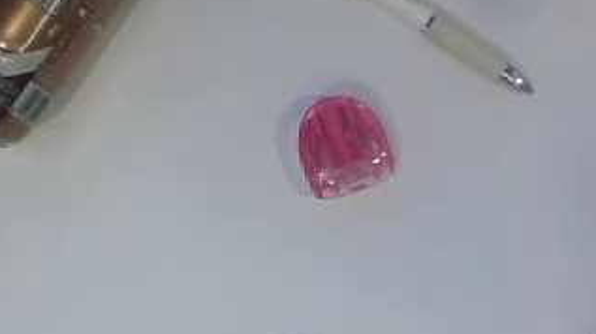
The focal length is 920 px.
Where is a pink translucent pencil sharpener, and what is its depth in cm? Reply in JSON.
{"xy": [346, 154], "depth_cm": 38.4}
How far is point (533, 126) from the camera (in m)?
0.41
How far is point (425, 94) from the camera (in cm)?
40.8
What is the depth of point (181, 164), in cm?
39.0
